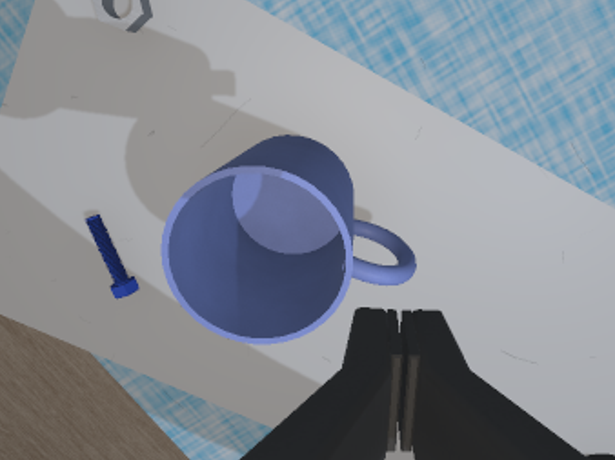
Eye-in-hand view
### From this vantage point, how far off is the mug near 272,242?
roughly 322 mm

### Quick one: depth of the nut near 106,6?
roughly 284 mm

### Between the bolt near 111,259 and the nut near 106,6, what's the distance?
roughly 153 mm

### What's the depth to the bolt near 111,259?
roughly 329 mm

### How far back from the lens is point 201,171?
roughly 317 mm

